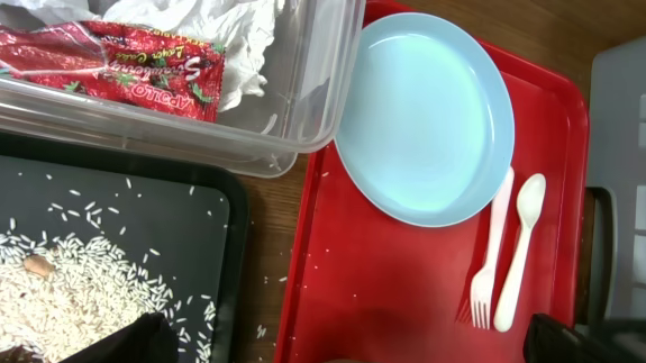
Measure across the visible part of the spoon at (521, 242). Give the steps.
True size ≈ 15.6 cm
Opposite edges: (504, 330), (535, 174)
Apparent size = √((535 - 504)² + (330 - 174)²) = 159 px
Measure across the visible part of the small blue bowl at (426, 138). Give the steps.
True size ≈ 18.2 cm
Opposite edges: (406, 221), (453, 25)
Apparent size = √((453 - 406)² + (221 - 25)²) = 202 px
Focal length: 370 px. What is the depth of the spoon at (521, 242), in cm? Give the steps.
Depth = focal length · true size / apparent size = 370 · 15.6 / 159 = 36.3 cm
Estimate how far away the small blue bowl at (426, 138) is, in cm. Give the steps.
Depth = focal length · true size / apparent size = 370 · 18.2 / 202 = 33.3 cm
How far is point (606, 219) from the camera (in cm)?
39.2
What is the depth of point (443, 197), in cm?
33.1
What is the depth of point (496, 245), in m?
0.341
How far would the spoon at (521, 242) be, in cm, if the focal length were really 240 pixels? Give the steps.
Depth = focal length · true size / apparent size = 240 · 15.6 / 159 = 23.5 cm
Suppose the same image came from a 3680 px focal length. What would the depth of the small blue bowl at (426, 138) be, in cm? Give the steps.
Depth = focal length · true size / apparent size = 3680 · 18.2 / 202 = 331.6 cm
